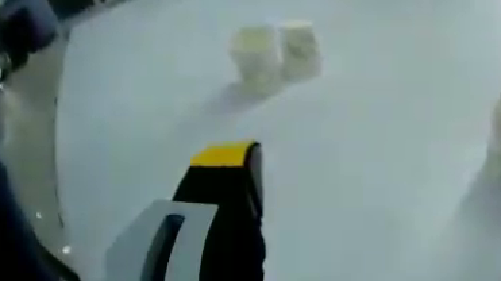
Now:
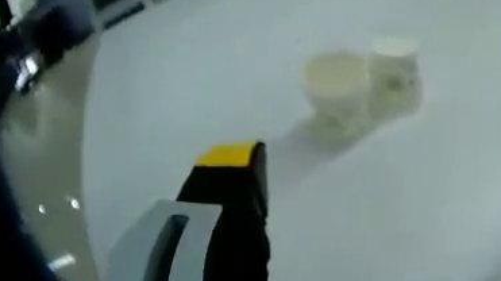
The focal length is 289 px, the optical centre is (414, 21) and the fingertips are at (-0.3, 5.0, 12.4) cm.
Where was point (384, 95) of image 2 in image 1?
[290, 62]
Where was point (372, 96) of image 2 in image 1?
[283, 68]
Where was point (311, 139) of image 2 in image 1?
[235, 98]
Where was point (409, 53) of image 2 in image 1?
[308, 26]
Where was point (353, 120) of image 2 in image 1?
[263, 76]
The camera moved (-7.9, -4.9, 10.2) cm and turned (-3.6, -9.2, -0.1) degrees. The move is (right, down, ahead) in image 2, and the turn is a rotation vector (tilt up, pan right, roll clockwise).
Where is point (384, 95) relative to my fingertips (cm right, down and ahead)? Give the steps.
Match in image 1: (290, 62)
Lens distortion: small
Corrected for the turn = (290, 62) rotated by (3.6, 9.2, 0.1) degrees = (342, 42)
Parallax in y = 42 - 95 = -53 px
Pixels from centre = 42 - 21 = 21 px
Depth = (focal length · move down - pixels from centre · move ahead) / parallax = (289 · (-4.9) - 21 · 10.2) / (-53) = (-1416.1 - 214.2) / (-53) = -1630.3 / (-53) = 30.8 cm
Right of the camera ≈ -3.3 cm
Down from the camera ≈ 8.1 cm
Offset = (right, down, depth) - fingertips = (-3.3, 8.1, 30.8) - (-0.3, 5.0, 12.4) = (-3.0, 3.1, 18.4) cm
Would closing now pinch that exact spot? no
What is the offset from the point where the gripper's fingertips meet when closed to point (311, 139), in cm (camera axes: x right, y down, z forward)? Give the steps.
Match in image 1: (235, 98)
Lens distortion: large, but it mostly cancels out here
Corrected for the turn = (235, 98) rotated by (3.6, 9.2, 0.1) degrees = (296, 73)
Parallax in y = 73 - 139 = -66 px
Pixels from centre = 73 - 21 = 52 px
Depth = (focal length · move down - pixels from centre · move ahead) / parallax = (289 · (-4.9) - 52 · 10.2) / (-66) = (-1416.1 - 530.4) / (-66) = -1946.5 / (-66) = 29.5 cm
Right of the camera ≈ -11.8 cm
Down from the camera ≈ 13.5 cm
Offset = (right, down, depth) - fingertips = (-11.8, 13.5, 29.5) - (-0.3, 5.0, 12.4) = (-11.5, 8.5, 17.1) cm
Would closing now pinch that exact spot? no
